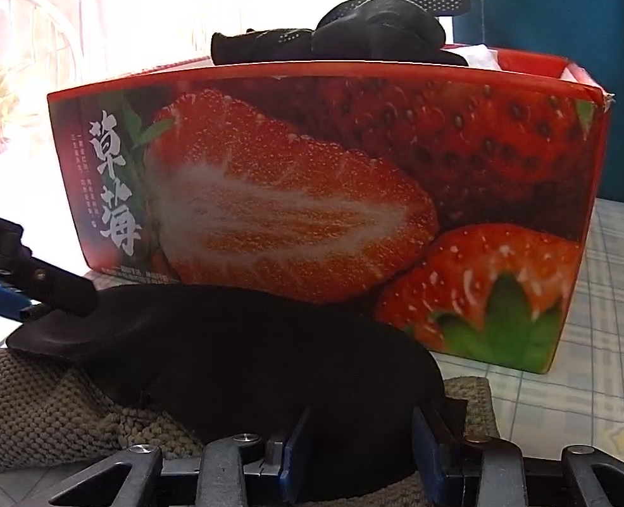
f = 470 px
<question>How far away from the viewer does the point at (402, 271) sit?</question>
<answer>About 20.2 centimeters</answer>
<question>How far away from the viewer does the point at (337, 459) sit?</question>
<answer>About 12.0 centimeters</answer>
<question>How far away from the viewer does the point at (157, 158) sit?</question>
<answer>About 23.6 centimeters</answer>
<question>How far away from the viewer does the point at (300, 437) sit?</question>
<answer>About 10.3 centimeters</answer>
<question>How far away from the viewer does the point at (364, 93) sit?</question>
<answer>About 17.3 centimeters</answer>
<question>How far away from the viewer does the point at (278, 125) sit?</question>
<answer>About 19.6 centimeters</answer>
